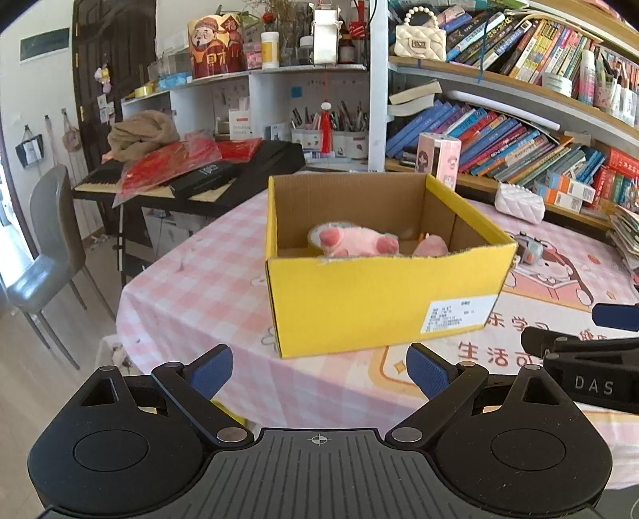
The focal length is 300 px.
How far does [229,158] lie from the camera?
0.726 m

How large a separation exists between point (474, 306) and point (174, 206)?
66.4 cm

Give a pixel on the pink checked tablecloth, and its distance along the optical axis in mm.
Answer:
(192, 287), 378 mm

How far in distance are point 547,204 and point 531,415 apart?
2.516ft

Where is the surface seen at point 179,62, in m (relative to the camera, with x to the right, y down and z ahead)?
(-0.574, -0.859, 0.875)

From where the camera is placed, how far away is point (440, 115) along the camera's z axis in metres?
0.648

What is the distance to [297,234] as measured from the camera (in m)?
0.439

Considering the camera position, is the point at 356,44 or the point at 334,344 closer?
the point at 334,344

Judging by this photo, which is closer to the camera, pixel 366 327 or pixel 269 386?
pixel 366 327

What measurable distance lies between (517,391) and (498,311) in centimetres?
31.7

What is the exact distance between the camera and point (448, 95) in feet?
2.051

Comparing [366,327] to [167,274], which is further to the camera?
[167,274]

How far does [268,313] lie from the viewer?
0.339 metres

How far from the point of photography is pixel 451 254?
0.238m

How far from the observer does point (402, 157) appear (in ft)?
2.357

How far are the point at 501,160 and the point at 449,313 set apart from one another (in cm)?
60.0

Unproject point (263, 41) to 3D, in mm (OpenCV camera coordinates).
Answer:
(-172, -694, 673)

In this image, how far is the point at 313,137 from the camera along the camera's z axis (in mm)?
890
